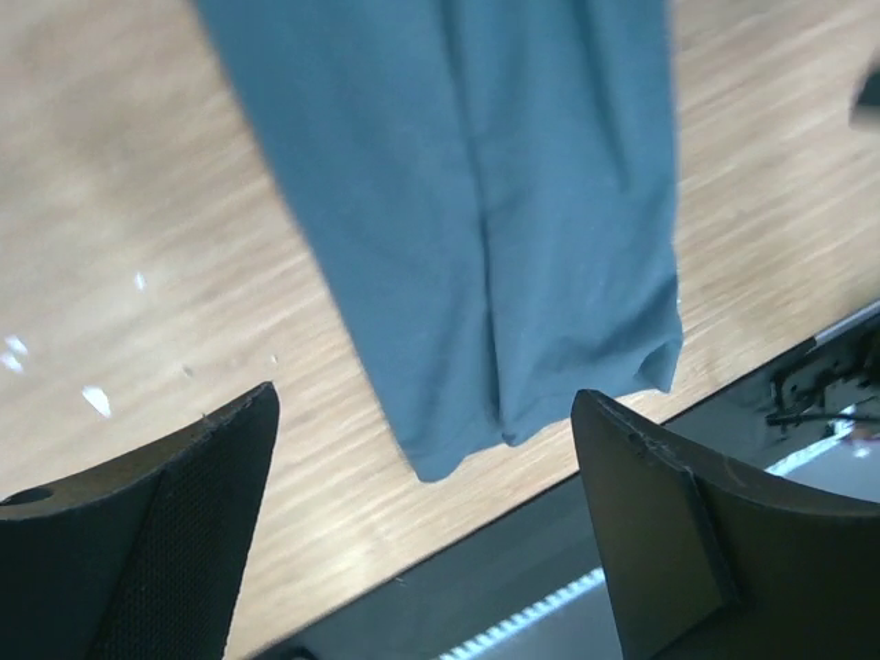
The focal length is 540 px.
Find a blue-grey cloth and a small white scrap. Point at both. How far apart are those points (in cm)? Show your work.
Blue-grey cloth: at (469, 151), depth ≈ 27.9 cm
Small white scrap: at (96, 398), depth ≈ 27.7 cm
Difference across the image ≈ 23.1 cm
Depth difference = 27.9 - 27.7 = 0.2 cm
Distance = √(difference across the image² + depth difference²) = √(23.1² + 0.2²) = 23.1 cm
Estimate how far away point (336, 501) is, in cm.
34.8
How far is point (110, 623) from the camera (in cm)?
7.2
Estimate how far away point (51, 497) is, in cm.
7.5
